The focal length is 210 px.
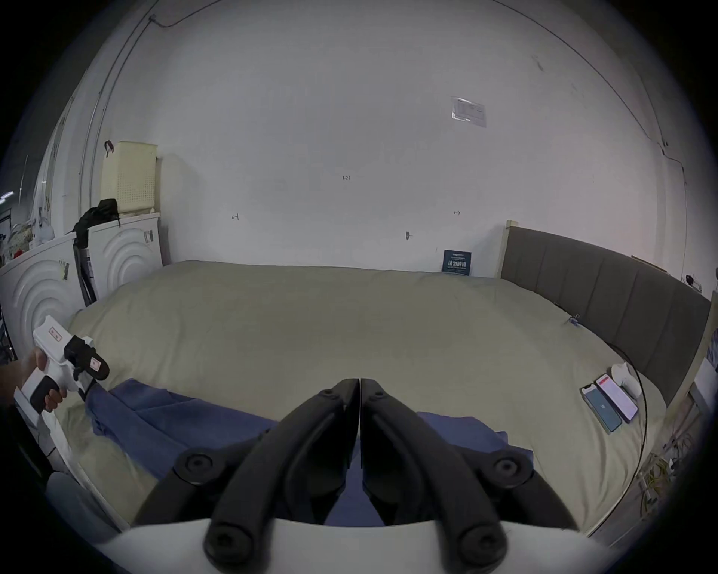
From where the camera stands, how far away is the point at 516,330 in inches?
19.37

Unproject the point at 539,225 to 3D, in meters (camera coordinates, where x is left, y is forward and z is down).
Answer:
(-1.184, 1.031, -0.408)

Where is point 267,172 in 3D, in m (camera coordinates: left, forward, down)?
(0.490, 0.962, -0.612)

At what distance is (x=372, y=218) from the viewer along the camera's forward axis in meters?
1.05

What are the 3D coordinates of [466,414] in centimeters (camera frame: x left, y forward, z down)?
(-17.0, 27.0, 20.2)

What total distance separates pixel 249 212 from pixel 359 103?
834 millimetres

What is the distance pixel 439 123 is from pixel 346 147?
524 millimetres

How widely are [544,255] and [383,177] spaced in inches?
33.63

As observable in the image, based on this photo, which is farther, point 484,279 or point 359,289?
point 484,279

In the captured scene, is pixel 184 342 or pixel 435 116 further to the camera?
pixel 435 116

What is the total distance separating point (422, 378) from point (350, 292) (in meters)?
0.43

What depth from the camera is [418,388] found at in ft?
1.08

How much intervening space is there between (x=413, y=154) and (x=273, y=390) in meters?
1.14

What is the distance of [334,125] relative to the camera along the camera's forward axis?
88.2cm

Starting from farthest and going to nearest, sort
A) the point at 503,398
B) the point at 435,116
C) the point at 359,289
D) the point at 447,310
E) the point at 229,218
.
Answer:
the point at 229,218 → the point at 435,116 → the point at 359,289 → the point at 447,310 → the point at 503,398

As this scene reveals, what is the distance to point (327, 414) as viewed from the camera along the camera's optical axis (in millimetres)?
71

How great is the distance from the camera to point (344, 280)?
0.87 metres

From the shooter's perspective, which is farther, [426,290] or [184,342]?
[426,290]

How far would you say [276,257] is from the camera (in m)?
1.12

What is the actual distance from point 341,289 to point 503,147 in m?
1.24

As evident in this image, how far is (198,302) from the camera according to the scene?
0.56 metres

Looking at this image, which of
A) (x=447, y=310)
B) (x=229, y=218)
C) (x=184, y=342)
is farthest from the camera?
(x=229, y=218)

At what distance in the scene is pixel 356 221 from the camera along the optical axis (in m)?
1.06
